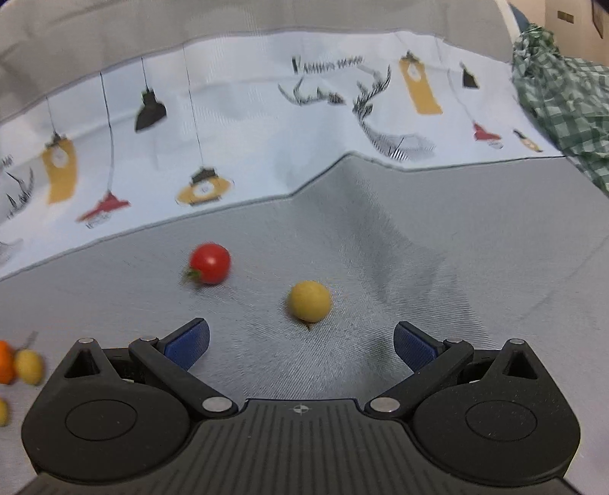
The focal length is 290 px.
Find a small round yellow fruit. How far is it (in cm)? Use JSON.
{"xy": [309, 299], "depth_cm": 17.2}
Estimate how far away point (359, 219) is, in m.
0.23
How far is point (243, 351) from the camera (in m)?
0.16
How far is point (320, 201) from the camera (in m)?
0.26
